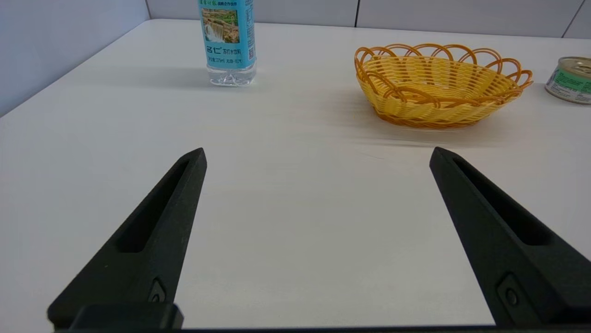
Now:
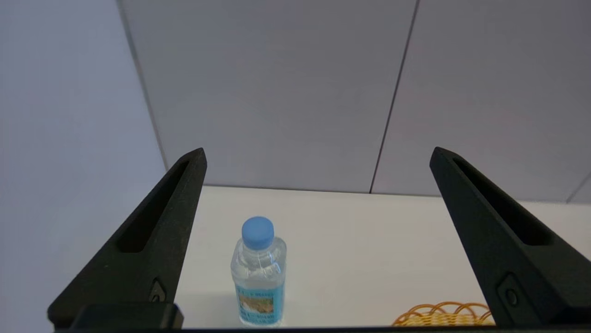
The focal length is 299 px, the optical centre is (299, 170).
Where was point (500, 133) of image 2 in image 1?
out of view
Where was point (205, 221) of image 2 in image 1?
[181, 36]
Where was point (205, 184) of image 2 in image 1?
[183, 18]
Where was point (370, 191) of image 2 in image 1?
[355, 25]
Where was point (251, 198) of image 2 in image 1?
hidden
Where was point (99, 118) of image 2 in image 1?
out of view
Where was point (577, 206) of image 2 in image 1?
[572, 39]
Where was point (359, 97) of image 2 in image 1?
out of view
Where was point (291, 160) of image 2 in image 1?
out of view
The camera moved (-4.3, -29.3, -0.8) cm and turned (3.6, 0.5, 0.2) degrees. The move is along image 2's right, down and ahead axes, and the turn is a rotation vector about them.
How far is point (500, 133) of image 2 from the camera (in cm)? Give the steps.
Same point in image 1: out of view, so can't triangulate
Estimated depth ~ 52.0 cm
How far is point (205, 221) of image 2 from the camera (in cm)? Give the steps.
Same point in image 1: (181, 36)
Lens distortion: small
With the camera's turn undone = (181, 36) rotated by (-3.6, -0.5, -0.2) degrees = (181, 58)
Parallax in y = 58 - 221 = -163 px
Pixels from centre = 58 - 170 = -112 px
Depth = (focal length * move down - pixels from centre * move ahead) / parallax = (299 * (-29.3) - (-112) * (-0.8)) / (-163) = (-8760.7 - 89.6) / (-163) = -8850.3 / (-163) = 54.3 cm
